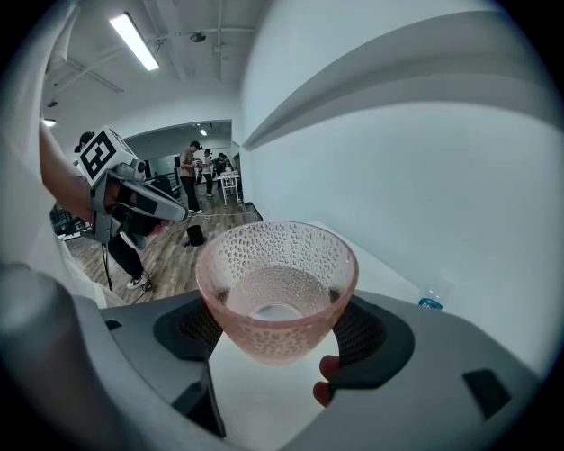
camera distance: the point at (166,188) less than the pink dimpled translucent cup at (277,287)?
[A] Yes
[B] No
B

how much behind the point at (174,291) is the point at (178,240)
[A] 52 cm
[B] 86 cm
B

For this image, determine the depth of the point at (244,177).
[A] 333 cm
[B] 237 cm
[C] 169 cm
A

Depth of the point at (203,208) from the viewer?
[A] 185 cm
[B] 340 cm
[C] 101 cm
B

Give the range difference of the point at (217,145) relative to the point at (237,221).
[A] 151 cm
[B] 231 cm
A

